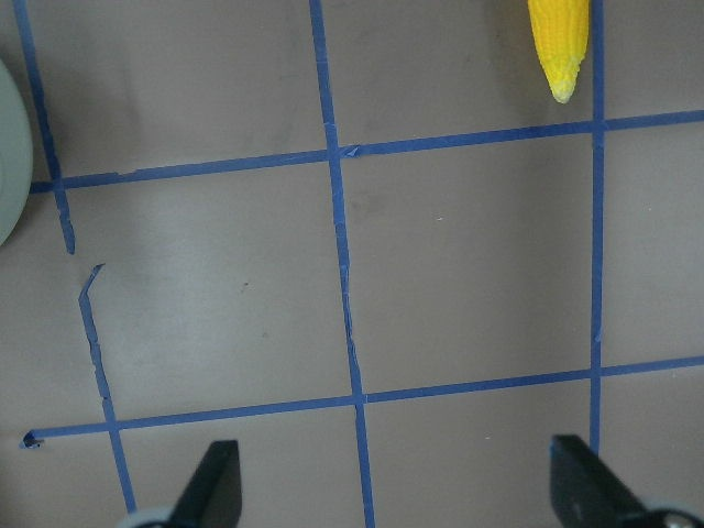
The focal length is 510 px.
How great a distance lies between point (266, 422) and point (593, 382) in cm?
33.8

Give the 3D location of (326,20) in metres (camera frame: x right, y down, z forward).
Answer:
(-0.023, -0.206, 0.427)

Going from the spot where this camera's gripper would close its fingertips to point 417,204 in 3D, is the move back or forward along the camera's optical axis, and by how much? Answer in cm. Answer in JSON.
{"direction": "forward", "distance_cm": 31.0}

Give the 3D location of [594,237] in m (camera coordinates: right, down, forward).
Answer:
(0.229, -0.027, 0.485)

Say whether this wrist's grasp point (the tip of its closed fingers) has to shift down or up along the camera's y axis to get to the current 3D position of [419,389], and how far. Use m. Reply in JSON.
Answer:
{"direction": "down", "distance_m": 0.068}

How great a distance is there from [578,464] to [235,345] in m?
0.410

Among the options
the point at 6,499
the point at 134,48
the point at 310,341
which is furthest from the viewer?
the point at 6,499

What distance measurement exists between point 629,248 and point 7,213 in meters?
0.559

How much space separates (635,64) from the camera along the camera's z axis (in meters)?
0.446

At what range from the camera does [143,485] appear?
536 millimetres

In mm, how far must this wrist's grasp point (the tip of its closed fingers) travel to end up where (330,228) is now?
328

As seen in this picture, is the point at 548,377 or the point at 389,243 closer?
the point at 389,243

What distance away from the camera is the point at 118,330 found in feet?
1.610

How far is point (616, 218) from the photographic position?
481 mm

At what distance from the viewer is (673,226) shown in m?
0.485

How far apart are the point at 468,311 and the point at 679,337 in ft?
0.722

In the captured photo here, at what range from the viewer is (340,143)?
0.454 m

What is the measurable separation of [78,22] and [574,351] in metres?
0.542

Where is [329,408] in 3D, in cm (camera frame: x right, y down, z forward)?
(-2.4, 14.6, 52.1)

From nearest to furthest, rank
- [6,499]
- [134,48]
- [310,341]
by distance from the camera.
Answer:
[134,48] → [310,341] → [6,499]

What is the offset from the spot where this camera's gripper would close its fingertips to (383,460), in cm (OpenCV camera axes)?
(1.9, 14.7, 37.8)

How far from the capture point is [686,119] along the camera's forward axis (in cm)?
46.0

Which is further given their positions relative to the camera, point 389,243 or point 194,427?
point 194,427

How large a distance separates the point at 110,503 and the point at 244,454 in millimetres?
156

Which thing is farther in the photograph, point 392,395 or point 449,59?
point 392,395

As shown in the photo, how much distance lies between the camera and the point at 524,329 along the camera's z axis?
507 mm

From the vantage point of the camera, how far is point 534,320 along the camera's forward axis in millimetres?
505
